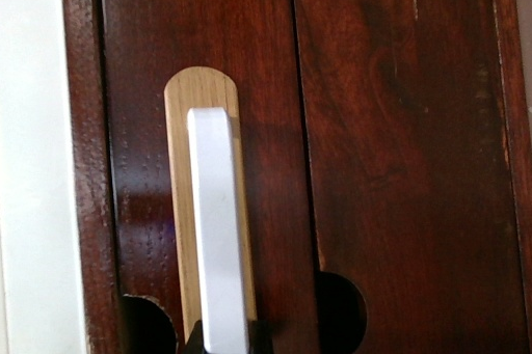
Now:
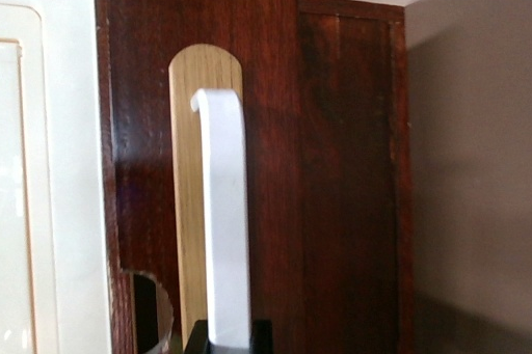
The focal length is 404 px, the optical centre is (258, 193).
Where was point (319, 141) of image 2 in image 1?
[395, 141]
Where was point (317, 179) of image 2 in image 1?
[395, 197]
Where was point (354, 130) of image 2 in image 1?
[446, 122]
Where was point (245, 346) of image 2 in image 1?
moved
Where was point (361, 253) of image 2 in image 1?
[468, 306]
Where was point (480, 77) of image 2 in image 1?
out of view
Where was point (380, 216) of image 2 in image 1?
[494, 248]
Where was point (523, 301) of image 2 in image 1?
out of view
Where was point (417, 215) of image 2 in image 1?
out of view
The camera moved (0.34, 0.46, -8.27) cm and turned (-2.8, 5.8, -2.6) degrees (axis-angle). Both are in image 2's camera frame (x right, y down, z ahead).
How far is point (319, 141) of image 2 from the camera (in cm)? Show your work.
Same point in image 1: (395, 141)
Lens distortion: small
Without the rotation = (395, 141) rotated by (2.8, -5.8, 2.6) degrees = (354, 128)
Shift in x = 354 − 319 = 35 px
Pixels from centre = 354 − 258 = 96 px
Depth = (focal length × move right − pixels from centre × move ahead) / shift = (404 × 0.34 − 96 × (-8.27)) / 35 = (137.36 − (-793.92)) / 35 = 931.28 / 35 = 26.6 cm
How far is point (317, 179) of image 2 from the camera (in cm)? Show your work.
Same point in image 1: (395, 197)
Lens distortion: small
Without the rotation = (395, 197) rotated by (2.8, -5.8, 2.6) degrees = (351, 183)
Shift in x = 351 − 317 = 34 px
Pixels from centre = 351 − 258 = 93 px
Depth = (focal length × move right − pixels from centre × move ahead) / shift = (404 × 0.34 − 93 × (-8.27)) / 34 = (137.36 − (-769.11)) / 34 = 906.47 / 34 = 26.7 cm
